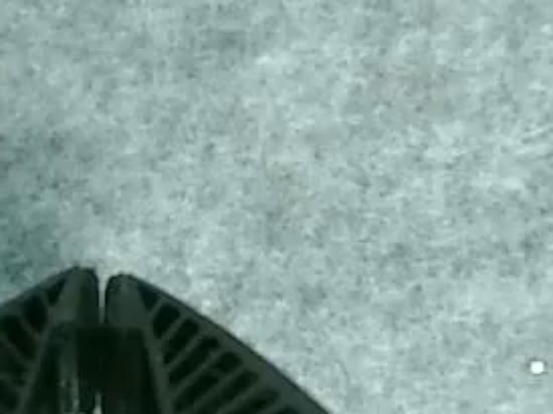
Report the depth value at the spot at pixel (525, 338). 15 centimeters
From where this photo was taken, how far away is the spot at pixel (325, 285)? 15 centimeters
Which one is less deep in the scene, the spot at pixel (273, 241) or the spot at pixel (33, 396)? The spot at pixel (33, 396)
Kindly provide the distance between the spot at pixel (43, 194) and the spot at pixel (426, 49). 7 centimeters
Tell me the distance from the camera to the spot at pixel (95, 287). 12 centimeters
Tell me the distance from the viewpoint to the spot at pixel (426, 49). 15 centimeters
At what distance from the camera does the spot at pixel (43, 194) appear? 14 centimeters
